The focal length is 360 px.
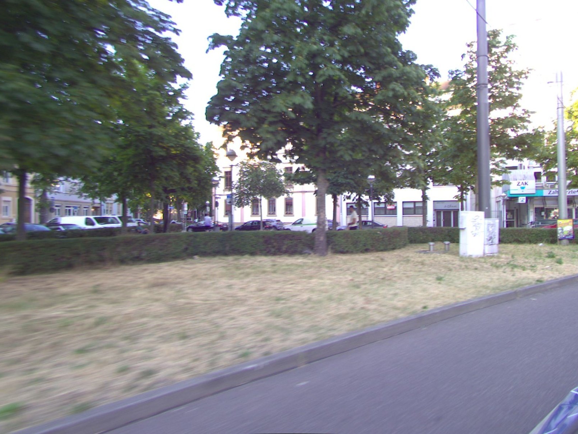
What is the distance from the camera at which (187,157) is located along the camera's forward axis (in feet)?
59.8

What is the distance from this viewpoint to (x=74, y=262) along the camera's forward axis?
28.6 feet

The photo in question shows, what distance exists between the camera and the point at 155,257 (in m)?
10.2

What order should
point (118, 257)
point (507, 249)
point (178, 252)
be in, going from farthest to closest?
point (507, 249) → point (178, 252) → point (118, 257)

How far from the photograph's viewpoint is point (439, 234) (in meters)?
17.1

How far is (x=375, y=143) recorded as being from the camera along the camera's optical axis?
10.6m

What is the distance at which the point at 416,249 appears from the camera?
41.5 ft

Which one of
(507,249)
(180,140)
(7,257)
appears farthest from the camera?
(180,140)

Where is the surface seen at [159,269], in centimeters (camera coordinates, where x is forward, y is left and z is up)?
(798, 285, -112)

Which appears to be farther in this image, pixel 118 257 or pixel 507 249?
pixel 507 249

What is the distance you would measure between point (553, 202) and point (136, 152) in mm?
36440

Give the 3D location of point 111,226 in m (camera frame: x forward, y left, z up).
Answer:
(24.87, 12.19, -0.63)

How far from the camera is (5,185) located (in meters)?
39.1

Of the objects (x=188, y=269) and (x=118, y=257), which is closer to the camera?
(x=188, y=269)

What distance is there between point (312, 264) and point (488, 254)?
6.47 m

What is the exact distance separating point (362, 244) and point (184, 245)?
603 centimetres

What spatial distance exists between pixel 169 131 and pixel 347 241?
34.9 feet

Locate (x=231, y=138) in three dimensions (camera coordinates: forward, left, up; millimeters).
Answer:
(9915, 1592, 2078)

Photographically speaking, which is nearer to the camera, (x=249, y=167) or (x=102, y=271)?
(x=102, y=271)

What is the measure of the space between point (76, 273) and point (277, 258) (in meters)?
4.76

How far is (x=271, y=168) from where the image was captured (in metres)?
32.5

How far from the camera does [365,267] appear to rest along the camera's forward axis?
27.7 feet

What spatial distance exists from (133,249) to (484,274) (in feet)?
28.7
